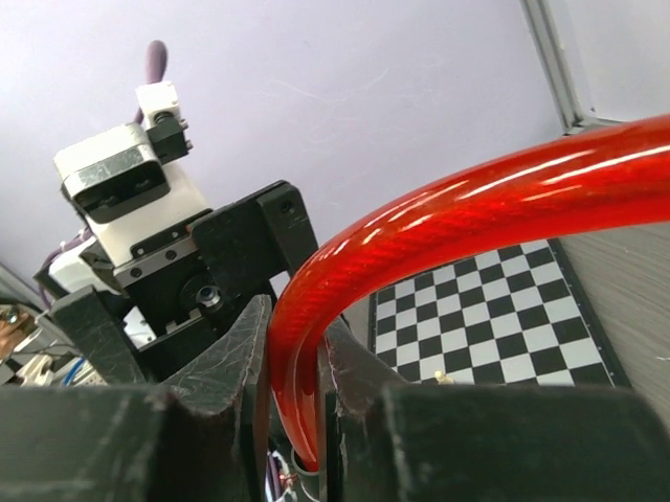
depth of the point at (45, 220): 0.709 meters
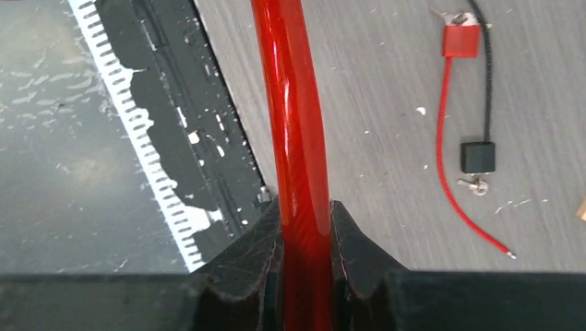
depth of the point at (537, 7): 0.379 meters
